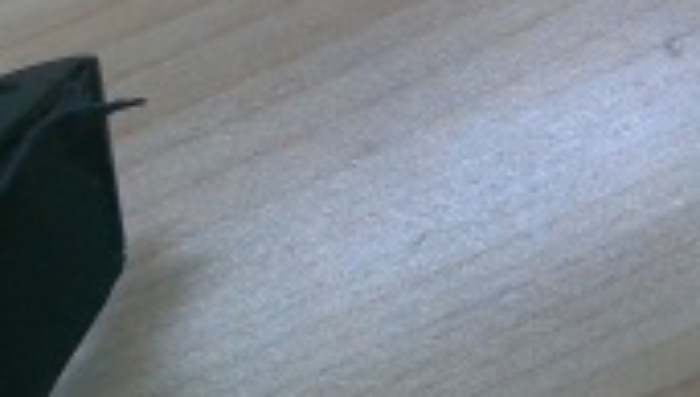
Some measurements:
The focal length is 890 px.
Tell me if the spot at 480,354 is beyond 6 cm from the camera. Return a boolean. True
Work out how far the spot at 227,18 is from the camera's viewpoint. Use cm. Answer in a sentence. From the lens, the spot at 227,18 is about 13.0 cm away.
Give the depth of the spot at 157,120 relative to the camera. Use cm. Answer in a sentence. Judging by eye, the spot at 157,120 is 12.4 cm from the camera.
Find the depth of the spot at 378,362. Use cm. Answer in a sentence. Seen from the camera, the spot at 378,362 lies at a depth of 11.2 cm.
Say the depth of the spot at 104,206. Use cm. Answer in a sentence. The z-distance from the camera to the spot at 104,206 is 9.6 cm.
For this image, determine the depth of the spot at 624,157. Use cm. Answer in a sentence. From the lens, the spot at 624,157 is about 12.3 cm away.
